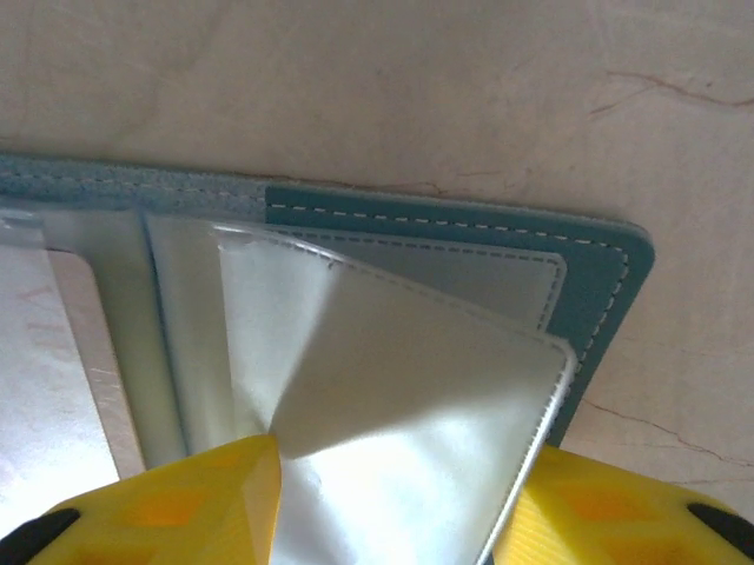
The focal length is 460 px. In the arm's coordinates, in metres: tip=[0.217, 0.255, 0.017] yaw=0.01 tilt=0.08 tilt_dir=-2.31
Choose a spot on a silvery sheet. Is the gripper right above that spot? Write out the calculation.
Silvery sheet: pixel (401, 377)
Where the gripper would land: (378, 458)
Offset right in the image ~ 0.004 m
Offset up in the image ~ 0.025 m
Image right, in the arm's axes = (cos(yaw), sin(yaw)) = (cos(0.01), sin(0.01)) = (1.000, 0.010)
Image up, in the arm's axes = (-sin(yaw), cos(yaw)) = (-0.010, 1.000)
Move = offset right * image right + offset up * image up = 0.004 * (1.000, 0.010) + 0.025 * (-0.010, 1.000) = (0.004, 0.025) m
New position = tip + move = (0.217, 0.255) + (0.004, 0.025) = (0.221, 0.280) m
Distance to move = sqrt(0.004**2 + 0.025**2) = 0.025 m
Lined up (within 0.02 m)? 0.025 >= 0.02, so no
